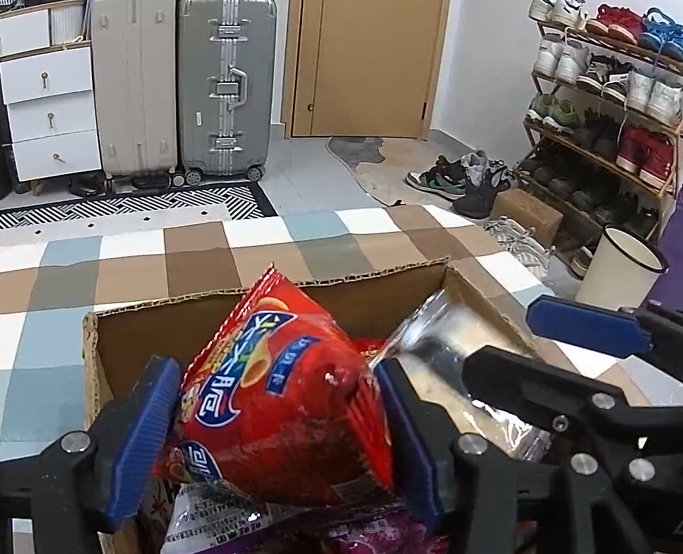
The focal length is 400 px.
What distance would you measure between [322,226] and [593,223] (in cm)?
148.2

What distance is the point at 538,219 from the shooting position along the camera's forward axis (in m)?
1.571

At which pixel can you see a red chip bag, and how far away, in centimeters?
(281, 407), 9.0 centimeters

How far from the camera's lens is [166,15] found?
121.3 centimetres

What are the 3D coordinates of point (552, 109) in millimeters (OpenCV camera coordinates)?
(1021, -759, 1584)

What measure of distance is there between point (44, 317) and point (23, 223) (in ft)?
4.919

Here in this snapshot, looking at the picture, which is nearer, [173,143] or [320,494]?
[320,494]

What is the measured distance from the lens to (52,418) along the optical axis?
23.8 cm

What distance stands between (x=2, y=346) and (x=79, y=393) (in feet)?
0.355

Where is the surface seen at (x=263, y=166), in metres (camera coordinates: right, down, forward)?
(-0.364, -0.526, 1.831)

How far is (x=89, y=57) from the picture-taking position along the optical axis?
1177 mm

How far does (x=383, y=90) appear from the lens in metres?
2.420

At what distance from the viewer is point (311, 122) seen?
2367mm

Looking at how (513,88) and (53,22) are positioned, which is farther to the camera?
(513,88)

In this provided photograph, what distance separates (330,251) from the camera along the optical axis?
47.6 centimetres

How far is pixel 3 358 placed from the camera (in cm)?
26.0

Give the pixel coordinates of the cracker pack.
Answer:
(457, 354)

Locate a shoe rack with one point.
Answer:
(610, 106)

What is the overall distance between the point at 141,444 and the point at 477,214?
6.753 feet

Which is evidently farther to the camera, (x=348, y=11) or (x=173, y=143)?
(x=348, y=11)
